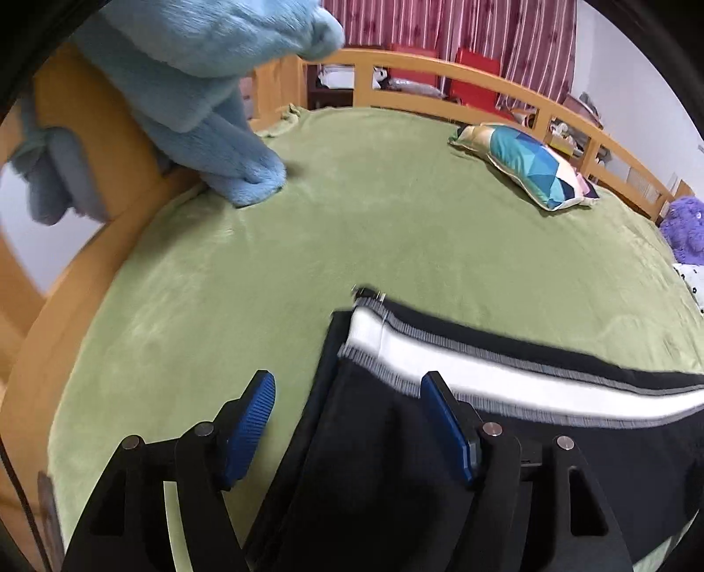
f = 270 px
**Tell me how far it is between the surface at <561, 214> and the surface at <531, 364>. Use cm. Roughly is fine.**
Approximately 45 centimetres.

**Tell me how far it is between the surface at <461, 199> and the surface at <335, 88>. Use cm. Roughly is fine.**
Approximately 146 centimetres.

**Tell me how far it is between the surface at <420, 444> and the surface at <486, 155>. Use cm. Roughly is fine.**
Approximately 63 centimetres.

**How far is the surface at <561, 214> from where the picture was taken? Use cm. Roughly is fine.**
42 centimetres.

